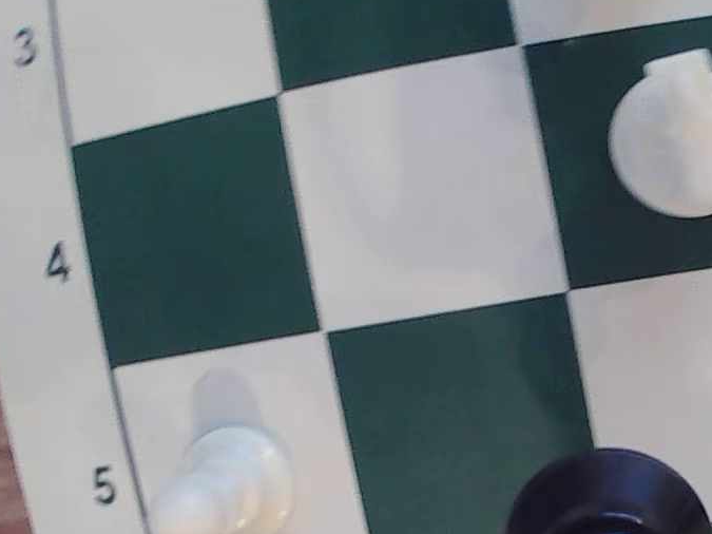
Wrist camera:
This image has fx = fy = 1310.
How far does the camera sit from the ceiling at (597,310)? This photo doesn't show any ceiling.
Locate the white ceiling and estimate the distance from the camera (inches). No white ceiling in view, so I can't say.
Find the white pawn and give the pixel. (224,492)
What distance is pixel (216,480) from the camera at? Approximately 7.0 inches.
